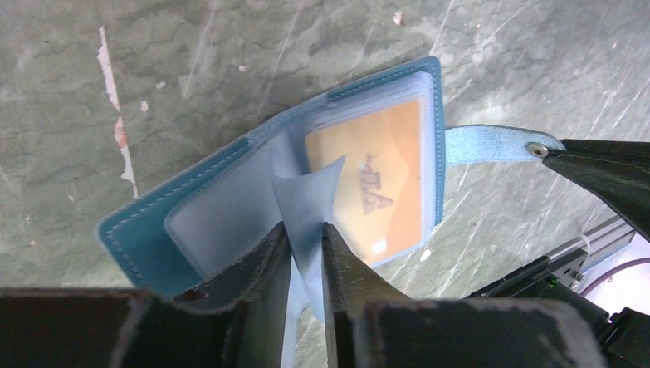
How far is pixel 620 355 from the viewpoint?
0.308 metres

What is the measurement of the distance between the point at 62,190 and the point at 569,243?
0.479 metres

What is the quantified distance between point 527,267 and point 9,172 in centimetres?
41.7

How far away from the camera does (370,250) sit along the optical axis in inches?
7.36

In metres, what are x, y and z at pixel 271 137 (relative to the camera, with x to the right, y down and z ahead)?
(-0.021, -0.018, 0.139)

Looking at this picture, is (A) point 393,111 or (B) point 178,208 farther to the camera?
(A) point 393,111

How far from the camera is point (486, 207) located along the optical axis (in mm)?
272

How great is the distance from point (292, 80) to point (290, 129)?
20mm

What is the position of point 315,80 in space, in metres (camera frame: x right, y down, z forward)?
(-0.004, -0.043, 0.149)

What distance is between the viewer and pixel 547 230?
360 millimetres

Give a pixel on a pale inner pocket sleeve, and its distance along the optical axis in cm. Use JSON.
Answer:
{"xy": [310, 193], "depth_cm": 13.9}

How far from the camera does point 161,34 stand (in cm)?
11.3

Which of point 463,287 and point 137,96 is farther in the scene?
point 463,287

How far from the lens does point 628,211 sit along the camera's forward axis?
0.520 feet

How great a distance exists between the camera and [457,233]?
264 millimetres

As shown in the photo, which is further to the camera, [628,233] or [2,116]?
[628,233]

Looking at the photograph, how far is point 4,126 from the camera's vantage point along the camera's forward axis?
0.333 feet

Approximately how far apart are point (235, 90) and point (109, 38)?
4.2 centimetres
